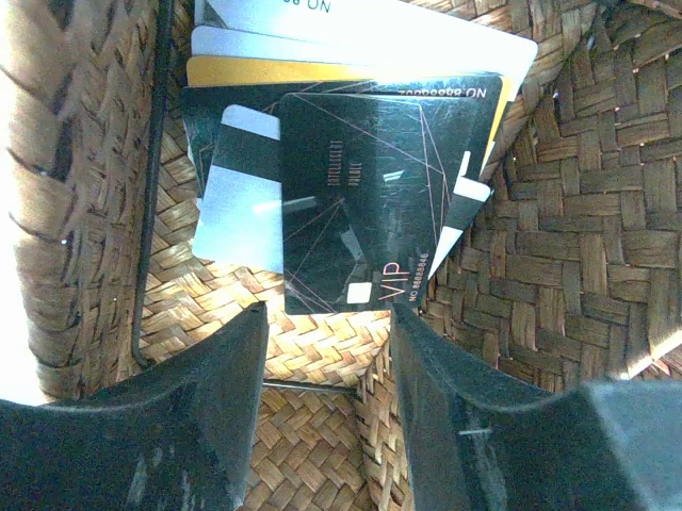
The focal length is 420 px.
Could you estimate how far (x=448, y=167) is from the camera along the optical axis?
0.135 m

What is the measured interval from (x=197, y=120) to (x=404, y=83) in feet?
0.193

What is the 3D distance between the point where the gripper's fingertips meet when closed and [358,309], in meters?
0.026

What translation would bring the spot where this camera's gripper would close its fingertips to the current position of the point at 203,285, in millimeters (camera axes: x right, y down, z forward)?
(-49, -9, 13)

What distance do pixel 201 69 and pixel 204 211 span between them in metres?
0.044

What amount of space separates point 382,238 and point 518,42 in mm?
73

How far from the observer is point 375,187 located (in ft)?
0.445

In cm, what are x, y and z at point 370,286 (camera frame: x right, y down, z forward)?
(1.0, 1.1, 16.5)

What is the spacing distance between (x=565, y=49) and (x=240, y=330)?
4.86 inches

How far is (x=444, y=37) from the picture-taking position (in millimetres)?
111

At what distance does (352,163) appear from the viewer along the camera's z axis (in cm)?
12.9

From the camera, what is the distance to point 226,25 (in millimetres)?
103

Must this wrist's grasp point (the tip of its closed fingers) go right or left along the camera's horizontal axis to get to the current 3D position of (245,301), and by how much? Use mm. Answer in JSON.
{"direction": "left", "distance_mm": 34}

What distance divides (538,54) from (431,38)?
35 mm

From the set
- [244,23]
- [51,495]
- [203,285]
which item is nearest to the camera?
[51,495]

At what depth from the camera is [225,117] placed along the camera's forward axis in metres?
0.117

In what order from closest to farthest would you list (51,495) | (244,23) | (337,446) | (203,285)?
(51,495)
(244,23)
(203,285)
(337,446)

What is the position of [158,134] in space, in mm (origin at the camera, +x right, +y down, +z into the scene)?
(-54, -36, 120)

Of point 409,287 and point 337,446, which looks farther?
point 337,446

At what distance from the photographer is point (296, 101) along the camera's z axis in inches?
4.55

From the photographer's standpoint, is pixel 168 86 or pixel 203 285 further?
pixel 203 285

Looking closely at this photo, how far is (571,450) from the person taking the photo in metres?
0.035

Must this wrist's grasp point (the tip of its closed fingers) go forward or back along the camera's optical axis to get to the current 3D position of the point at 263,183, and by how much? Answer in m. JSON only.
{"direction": "back", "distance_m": 0.018}

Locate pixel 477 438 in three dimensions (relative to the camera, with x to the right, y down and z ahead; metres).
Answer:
(0.016, 0.021, 0.050)

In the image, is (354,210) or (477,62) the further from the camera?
(354,210)

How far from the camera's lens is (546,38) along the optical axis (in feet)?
0.386
